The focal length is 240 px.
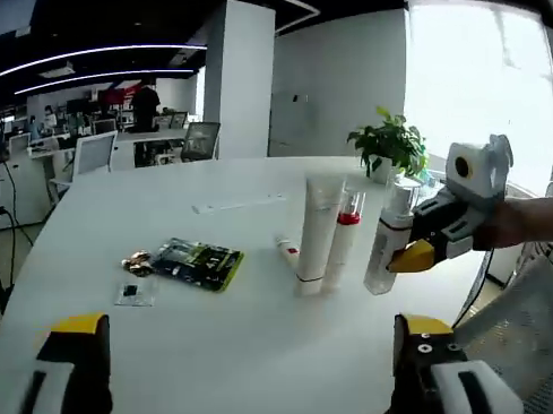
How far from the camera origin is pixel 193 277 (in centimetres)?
35.4

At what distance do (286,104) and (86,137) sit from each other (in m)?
3.10

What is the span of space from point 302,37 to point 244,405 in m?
4.14

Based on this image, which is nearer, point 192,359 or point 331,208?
point 192,359

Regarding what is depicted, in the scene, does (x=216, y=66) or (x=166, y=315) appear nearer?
(x=166, y=315)

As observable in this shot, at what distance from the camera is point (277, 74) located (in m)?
3.70

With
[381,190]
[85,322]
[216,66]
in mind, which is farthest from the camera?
[216,66]

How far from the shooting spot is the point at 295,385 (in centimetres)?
20.8

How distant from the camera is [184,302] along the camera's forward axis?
30.6 centimetres

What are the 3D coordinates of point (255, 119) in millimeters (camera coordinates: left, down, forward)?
(269, -1159, 3001)

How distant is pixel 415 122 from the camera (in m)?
2.14

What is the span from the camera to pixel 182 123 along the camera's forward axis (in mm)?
3482

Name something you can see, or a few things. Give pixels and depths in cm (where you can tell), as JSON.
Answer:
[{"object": "smooth white round tabletop", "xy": [227, 324], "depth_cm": 28.2}, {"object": "tall white plastic tube", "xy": [319, 233], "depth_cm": 30.8}, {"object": "flat green printed packet", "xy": [196, 262], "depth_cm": 39.0}, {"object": "clear red-collared bottle", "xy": [345, 235]}]

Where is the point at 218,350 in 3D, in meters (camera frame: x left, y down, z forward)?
(0.065, 0.171, 0.242)

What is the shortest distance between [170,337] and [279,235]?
0.32 m

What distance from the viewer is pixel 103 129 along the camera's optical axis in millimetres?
3061

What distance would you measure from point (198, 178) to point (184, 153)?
5.011 feet

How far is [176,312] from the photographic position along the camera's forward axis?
284mm
